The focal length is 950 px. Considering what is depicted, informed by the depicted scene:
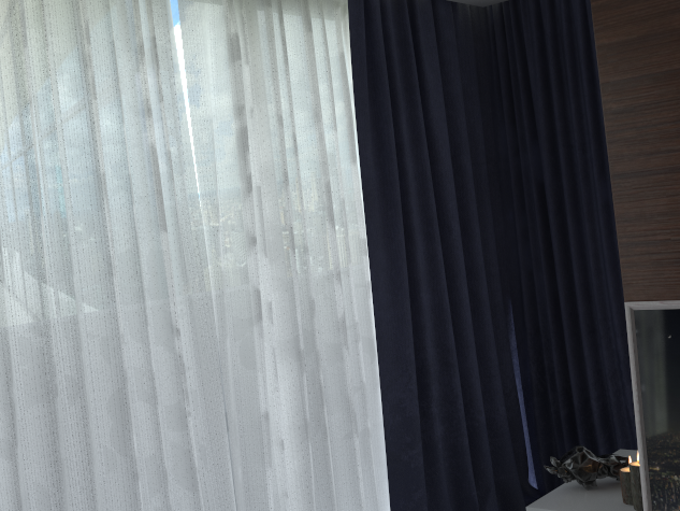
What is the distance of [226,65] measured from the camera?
340 centimetres

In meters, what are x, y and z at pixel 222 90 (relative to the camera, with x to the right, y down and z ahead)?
(-0.43, -0.60, 3.42)

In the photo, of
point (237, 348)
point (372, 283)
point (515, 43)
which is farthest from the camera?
point (515, 43)

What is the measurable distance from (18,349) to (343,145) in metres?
1.73

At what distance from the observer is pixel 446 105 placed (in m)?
4.60

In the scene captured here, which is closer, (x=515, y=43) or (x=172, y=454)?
(x=172, y=454)

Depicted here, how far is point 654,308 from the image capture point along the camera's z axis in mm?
3017

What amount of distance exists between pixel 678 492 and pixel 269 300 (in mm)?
1495

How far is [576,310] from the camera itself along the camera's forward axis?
4.75m

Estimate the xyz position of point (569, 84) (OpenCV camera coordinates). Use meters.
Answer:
(1.09, -0.81, 4.58)

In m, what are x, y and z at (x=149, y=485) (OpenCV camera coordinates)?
(-0.62, 0.75, 3.06)

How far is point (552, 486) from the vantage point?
16.1 ft

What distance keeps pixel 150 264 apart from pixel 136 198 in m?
0.22

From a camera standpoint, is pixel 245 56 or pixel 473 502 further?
pixel 473 502

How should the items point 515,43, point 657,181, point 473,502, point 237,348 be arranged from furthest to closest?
point 515,43 → point 473,502 → point 237,348 → point 657,181

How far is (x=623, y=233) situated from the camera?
10.0 ft

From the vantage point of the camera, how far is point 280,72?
3.68 metres

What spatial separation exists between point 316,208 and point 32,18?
1391 mm

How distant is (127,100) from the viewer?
3.08 m

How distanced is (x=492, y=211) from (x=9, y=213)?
2778mm

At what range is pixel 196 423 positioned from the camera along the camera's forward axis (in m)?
3.23

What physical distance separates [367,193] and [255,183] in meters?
0.67

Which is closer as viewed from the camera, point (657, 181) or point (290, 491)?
point (657, 181)
